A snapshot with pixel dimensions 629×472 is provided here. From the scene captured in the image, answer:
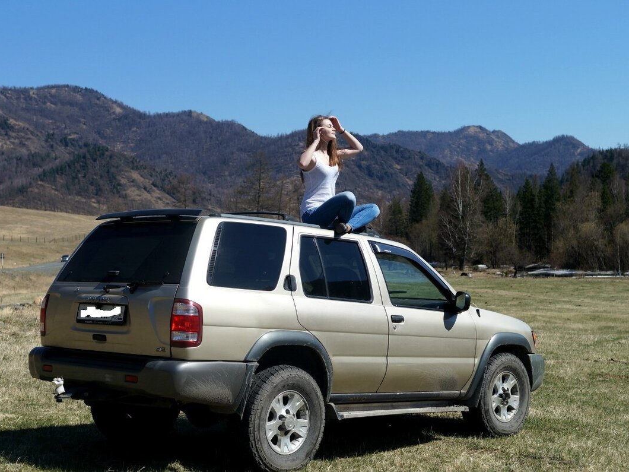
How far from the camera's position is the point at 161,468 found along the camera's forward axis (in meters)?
5.52

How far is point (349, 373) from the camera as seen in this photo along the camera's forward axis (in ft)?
19.6

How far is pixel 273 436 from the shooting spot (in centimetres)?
541

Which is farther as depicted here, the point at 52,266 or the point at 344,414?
the point at 52,266

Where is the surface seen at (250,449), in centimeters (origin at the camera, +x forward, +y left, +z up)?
(519, 46, -154)

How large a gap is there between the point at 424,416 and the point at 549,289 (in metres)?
42.4

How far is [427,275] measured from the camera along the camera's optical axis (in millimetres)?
7017

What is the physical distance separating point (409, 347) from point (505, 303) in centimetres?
2998

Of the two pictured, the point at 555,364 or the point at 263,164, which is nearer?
the point at 555,364

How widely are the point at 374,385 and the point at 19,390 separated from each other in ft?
15.3

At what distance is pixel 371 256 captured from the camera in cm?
653

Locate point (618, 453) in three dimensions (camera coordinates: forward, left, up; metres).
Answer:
(6.62, -2.79, -1.99)

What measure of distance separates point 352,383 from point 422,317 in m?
1.05

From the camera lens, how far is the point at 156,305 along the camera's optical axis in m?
5.09

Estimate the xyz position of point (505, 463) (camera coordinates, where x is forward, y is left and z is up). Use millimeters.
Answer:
(6176, -1636, -1950)

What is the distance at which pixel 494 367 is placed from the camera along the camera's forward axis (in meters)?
7.29

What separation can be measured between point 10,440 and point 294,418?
264cm

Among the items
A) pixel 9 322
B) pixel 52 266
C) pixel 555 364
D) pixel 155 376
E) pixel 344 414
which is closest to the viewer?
pixel 155 376

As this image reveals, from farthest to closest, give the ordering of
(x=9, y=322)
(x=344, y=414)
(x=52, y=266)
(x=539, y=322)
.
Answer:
1. (x=52, y=266)
2. (x=539, y=322)
3. (x=9, y=322)
4. (x=344, y=414)

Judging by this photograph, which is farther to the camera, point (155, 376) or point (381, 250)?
point (381, 250)

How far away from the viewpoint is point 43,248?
77.9 meters

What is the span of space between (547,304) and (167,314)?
32176mm

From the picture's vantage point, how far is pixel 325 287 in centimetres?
597
